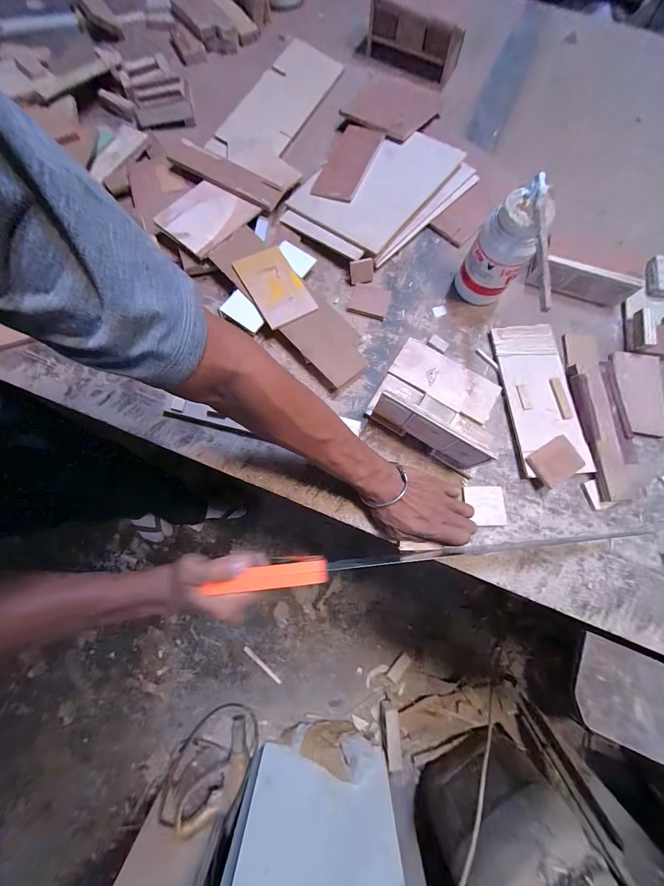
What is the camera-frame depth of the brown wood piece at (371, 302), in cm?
47.8
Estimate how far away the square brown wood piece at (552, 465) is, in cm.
41.8
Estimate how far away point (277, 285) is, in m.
0.445
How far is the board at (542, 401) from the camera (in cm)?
44.3
